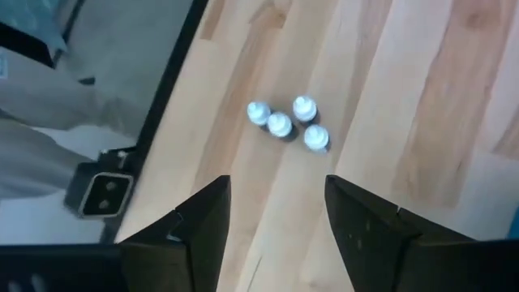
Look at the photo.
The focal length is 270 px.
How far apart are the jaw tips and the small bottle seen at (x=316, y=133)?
Estimated at 9.4 cm.
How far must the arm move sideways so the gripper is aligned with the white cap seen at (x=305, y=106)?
For the white cap seen at (x=305, y=106): 2.4 cm to the right.
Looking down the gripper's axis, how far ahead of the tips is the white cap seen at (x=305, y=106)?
9.4 cm along the approach axis.
